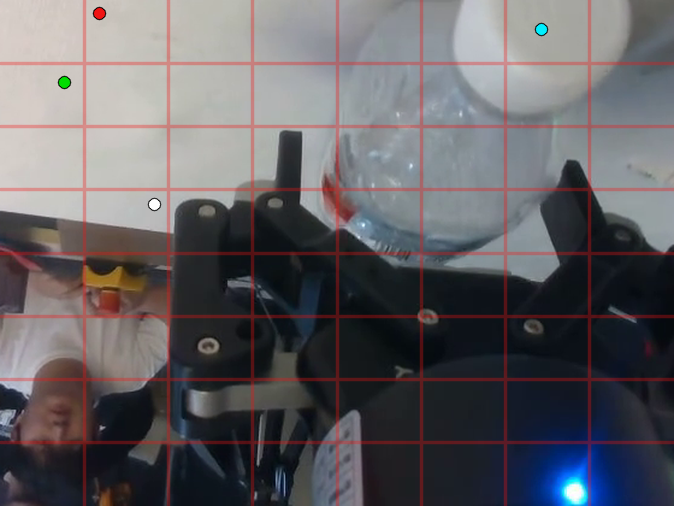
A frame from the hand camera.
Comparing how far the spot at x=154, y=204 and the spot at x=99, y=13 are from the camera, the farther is the spot at x=154, y=204.
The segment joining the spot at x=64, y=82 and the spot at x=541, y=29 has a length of 21.9 cm.
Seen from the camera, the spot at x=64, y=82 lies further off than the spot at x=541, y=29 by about 15.8 cm.
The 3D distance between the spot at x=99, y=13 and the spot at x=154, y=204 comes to 30.1 cm.
